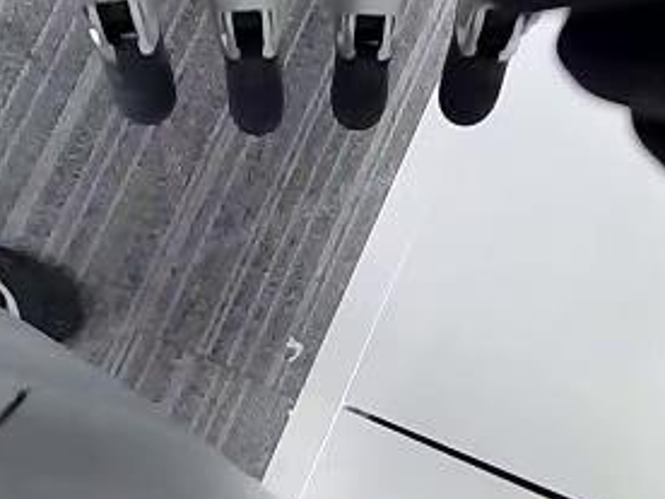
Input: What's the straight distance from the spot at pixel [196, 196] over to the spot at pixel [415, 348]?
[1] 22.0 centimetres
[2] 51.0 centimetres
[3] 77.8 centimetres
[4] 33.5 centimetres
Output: 1
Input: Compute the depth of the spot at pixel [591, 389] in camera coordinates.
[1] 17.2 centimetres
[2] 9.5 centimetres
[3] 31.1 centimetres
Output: 3
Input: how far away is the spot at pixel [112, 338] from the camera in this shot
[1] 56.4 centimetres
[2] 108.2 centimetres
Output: 1
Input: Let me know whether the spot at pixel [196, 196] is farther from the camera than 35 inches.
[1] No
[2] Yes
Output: 1
